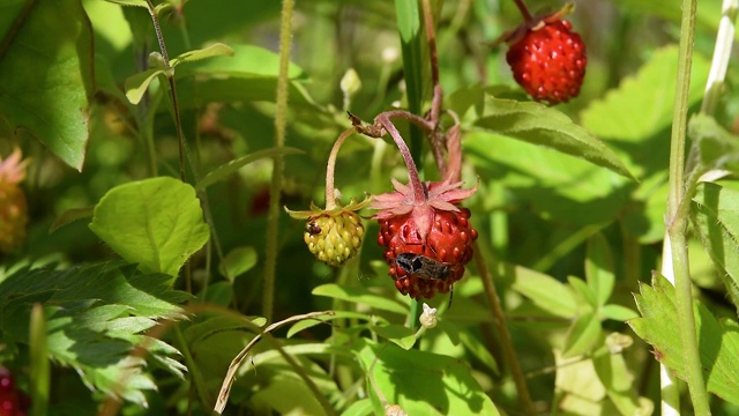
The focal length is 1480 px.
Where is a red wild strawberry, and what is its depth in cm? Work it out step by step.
Pixel: (425, 235)
Opposite edges: (420, 183), (430, 297)
Size in the image = √((430 - 420)² + (297 - 183)²) = 114 px
True size ≈ 1.5 cm
Distance = focal length × true size / size in the image = 1480 × 1.5 / 114 = 19.5 cm
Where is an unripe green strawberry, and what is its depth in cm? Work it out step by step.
Pixel: (333, 231)
Opposite edges: (288, 213), (363, 236)
Size in the image = √((363 - 288)² + (236 - 213)²) = 78 px
True size ≈ 1.0 cm
Distance = focal length × true size / size in the image = 1480 × 1.0 / 78 = 19.0 cm
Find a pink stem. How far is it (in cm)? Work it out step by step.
Pixel: (405, 156)
Opposite edges: (385, 113), (424, 200)
Size in the image = √((424 - 385)² + (200 - 113)²) = 95 px
True size ≈ 1.3 cm
Distance = focal length × true size / size in the image = 1480 × 1.3 / 95 = 20.3 cm
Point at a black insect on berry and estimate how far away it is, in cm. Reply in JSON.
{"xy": [422, 266], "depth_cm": 19.3}
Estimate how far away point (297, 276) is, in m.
0.281
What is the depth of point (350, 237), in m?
0.197
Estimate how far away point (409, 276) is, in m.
0.195
